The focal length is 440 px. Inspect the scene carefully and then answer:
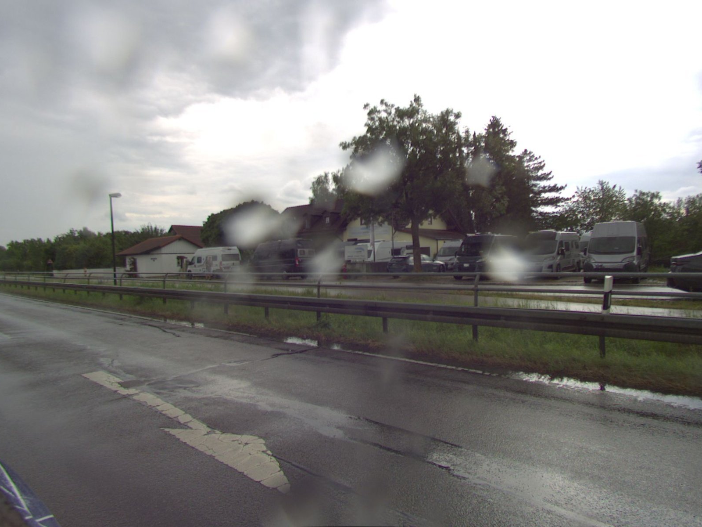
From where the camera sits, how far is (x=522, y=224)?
168 feet

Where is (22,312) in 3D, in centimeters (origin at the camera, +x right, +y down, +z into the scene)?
(-1169, 169, 1572)

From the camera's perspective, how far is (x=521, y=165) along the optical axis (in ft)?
82.7

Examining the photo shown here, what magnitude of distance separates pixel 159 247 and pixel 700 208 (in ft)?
205

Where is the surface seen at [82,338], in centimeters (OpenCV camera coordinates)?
(-586, 159, 964)

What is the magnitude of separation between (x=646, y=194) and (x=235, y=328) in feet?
97.9

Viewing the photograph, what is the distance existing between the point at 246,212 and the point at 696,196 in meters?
52.1

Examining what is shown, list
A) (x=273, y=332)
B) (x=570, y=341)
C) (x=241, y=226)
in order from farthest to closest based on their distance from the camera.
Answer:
(x=241, y=226) > (x=273, y=332) > (x=570, y=341)

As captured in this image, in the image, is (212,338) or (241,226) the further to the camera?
(241,226)

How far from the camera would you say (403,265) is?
27.8 m

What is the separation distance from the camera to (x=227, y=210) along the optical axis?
4269cm

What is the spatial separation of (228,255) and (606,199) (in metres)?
49.0

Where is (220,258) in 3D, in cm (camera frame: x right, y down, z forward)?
(-1058, -43, 3565)

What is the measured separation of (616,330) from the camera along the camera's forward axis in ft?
19.4

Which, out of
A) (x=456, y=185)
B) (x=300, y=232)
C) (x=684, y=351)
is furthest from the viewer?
(x=300, y=232)

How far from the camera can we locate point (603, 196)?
58.3 m

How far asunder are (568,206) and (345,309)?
60.3 meters

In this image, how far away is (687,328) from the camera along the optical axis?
5.37m

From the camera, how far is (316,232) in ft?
153

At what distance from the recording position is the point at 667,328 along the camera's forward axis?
18.1ft

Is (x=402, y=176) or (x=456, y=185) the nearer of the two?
(x=456, y=185)

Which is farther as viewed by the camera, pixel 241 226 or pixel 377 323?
pixel 241 226

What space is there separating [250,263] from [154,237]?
105 ft
